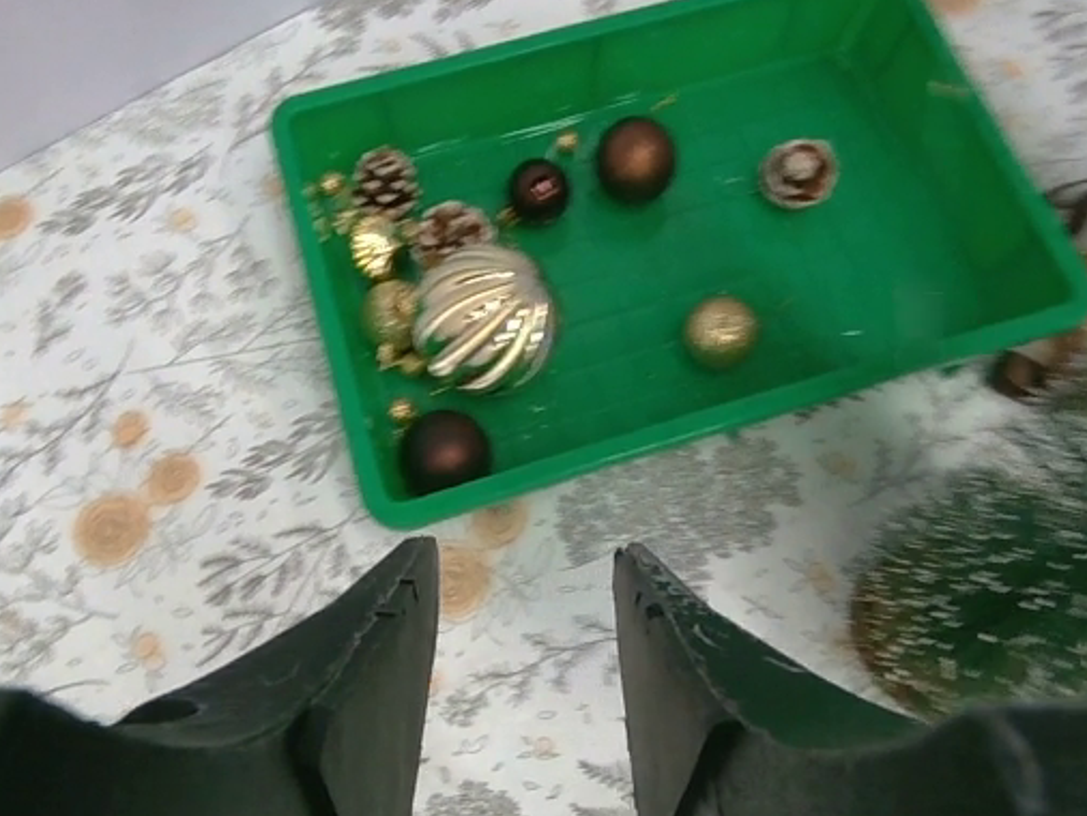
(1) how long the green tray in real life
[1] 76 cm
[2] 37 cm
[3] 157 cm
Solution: 2
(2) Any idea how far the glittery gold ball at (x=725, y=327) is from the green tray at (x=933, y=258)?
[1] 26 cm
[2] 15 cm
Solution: 2
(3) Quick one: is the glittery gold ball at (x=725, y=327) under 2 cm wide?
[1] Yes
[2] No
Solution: 2
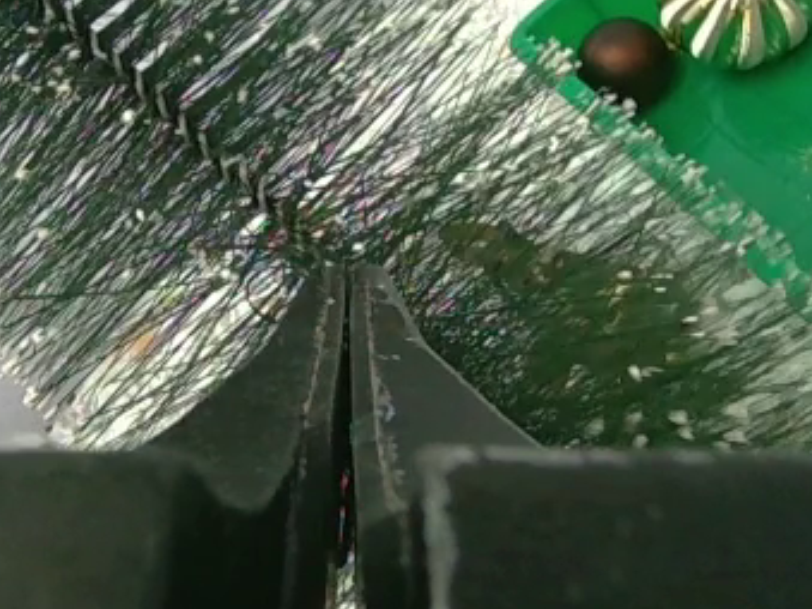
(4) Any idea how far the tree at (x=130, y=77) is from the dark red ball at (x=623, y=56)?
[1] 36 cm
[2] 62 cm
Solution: 1
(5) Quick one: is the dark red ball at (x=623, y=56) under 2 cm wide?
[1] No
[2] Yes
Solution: 1
